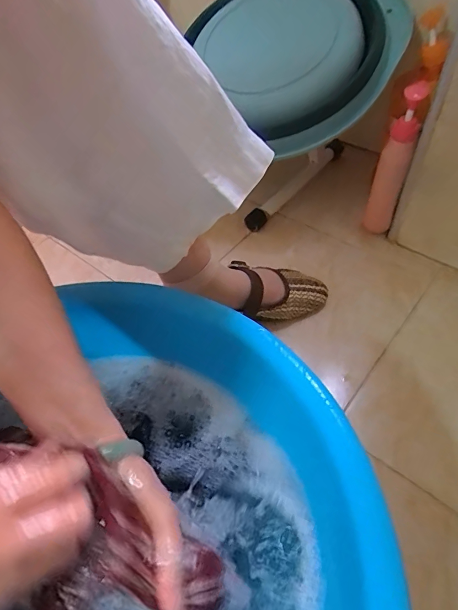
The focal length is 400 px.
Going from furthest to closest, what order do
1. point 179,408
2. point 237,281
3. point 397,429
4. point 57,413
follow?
point 237,281 → point 397,429 → point 179,408 → point 57,413

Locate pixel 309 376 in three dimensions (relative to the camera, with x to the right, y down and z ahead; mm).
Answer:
(70, 62, 349)

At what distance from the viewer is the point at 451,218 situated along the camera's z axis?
60.5cm

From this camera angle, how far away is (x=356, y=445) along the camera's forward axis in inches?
12.07

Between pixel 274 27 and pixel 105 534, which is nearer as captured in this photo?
pixel 105 534

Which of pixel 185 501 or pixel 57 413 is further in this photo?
pixel 185 501

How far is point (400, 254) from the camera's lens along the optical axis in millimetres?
675

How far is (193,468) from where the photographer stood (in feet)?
1.33

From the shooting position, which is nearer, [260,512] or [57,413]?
[57,413]

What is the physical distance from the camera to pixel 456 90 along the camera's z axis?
49.6cm

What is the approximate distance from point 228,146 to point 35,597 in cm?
34.1

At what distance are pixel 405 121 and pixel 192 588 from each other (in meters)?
0.63

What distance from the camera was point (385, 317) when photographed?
1.944 ft

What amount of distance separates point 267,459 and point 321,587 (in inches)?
4.33

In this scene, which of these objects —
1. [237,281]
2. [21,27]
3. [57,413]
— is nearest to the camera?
[21,27]

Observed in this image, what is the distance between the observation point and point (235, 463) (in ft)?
1.32

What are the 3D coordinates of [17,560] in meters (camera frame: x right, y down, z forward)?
(-0.116, 0.140, 0.222)

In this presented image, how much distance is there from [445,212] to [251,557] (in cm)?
53.4

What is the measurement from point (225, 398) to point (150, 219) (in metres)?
0.20

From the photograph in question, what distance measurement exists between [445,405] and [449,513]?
129mm

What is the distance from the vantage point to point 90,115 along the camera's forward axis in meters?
0.29

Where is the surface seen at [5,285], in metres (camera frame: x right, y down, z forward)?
(-0.156, -0.014, 0.282)

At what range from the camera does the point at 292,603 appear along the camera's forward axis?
34.0 cm
